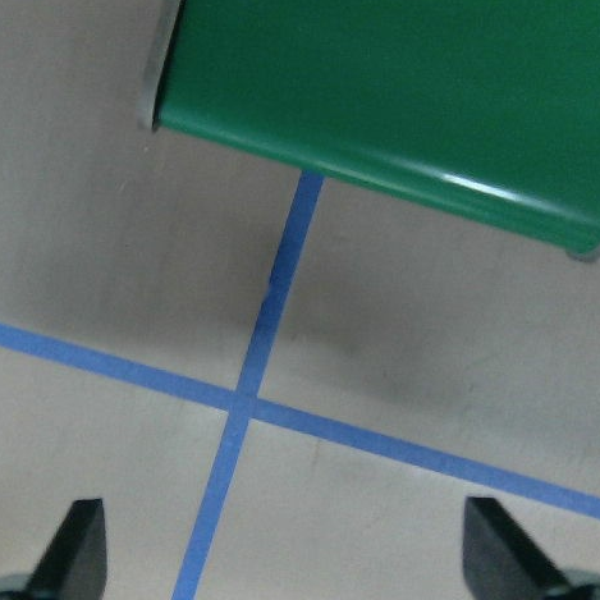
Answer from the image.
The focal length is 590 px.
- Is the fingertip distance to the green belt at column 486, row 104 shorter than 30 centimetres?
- yes
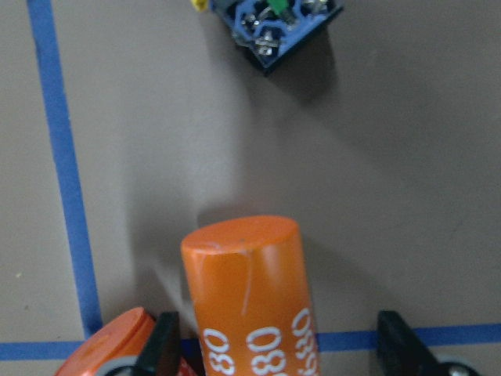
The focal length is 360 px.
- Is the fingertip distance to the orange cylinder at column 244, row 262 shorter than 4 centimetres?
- no
